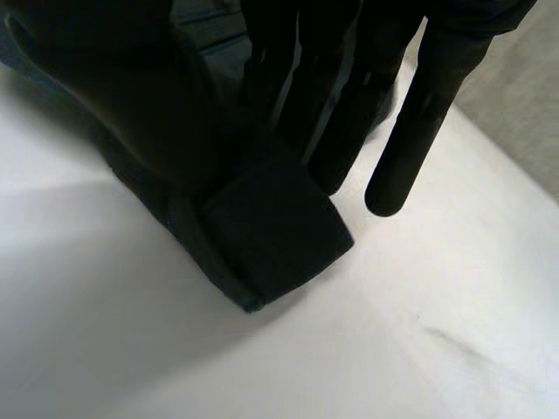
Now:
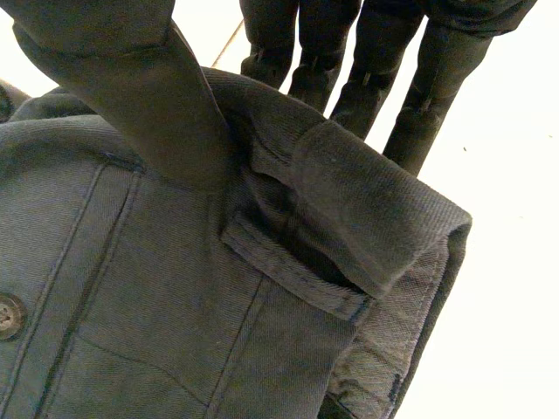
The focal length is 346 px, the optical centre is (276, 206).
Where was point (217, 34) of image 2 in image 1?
out of view
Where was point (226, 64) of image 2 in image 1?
out of view
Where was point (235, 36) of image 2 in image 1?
out of view
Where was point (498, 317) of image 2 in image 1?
out of view
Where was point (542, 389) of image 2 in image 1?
out of view
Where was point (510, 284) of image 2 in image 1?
out of view
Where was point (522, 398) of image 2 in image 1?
out of view
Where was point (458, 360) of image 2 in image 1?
out of view
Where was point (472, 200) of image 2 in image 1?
out of view
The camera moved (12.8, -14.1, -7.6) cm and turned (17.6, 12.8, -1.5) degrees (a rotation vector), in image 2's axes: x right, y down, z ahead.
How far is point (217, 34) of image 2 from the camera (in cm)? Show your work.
Same point in image 1: out of view, so can't triangulate
Estimated depth ≈ 89.1 cm
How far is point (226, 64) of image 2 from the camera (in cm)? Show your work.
Same point in image 1: out of view, so can't triangulate
Estimated depth ≈ 92.4 cm
